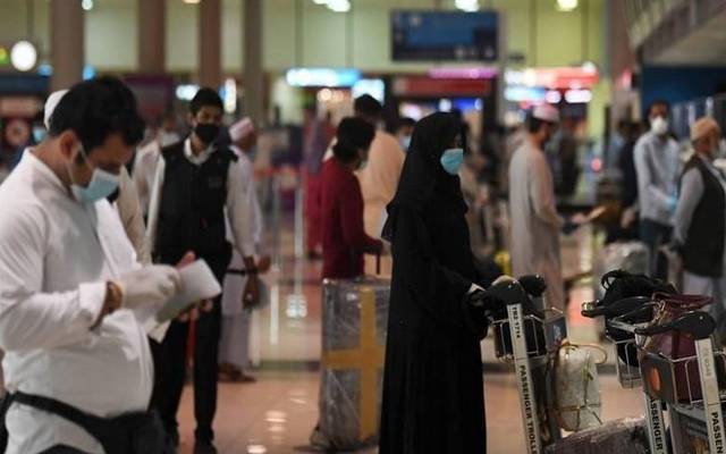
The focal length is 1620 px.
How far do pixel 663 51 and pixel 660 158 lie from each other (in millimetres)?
9037

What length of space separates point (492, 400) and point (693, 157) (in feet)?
8.17

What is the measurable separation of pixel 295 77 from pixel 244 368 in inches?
1299

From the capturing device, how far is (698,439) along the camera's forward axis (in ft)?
17.6

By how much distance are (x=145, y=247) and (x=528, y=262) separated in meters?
4.57

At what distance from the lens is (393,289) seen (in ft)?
20.8

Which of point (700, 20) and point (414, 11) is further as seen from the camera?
point (414, 11)

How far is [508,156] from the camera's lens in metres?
25.1

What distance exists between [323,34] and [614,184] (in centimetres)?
2270

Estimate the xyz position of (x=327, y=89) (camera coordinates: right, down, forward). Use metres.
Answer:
(-0.97, -3.76, 44.12)

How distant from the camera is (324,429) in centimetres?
834

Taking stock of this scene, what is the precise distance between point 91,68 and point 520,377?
38.6 meters

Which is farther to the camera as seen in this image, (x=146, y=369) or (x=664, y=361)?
(x=664, y=361)

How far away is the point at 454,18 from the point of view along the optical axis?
98.6ft

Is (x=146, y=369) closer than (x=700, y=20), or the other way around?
(x=146, y=369)

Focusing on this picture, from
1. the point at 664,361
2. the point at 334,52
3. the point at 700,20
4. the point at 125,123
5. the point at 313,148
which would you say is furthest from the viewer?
the point at 334,52

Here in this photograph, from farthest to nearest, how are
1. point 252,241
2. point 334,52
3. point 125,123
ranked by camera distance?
point 334,52
point 252,241
point 125,123

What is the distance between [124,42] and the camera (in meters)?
45.3

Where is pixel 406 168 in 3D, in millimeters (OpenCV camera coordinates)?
(171, -229, 6336)

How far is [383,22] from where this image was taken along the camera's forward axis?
45031 mm

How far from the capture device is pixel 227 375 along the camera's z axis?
1085 centimetres

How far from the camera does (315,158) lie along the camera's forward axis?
2197 centimetres

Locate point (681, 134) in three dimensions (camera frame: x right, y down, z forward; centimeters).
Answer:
(367, -107, 1869)
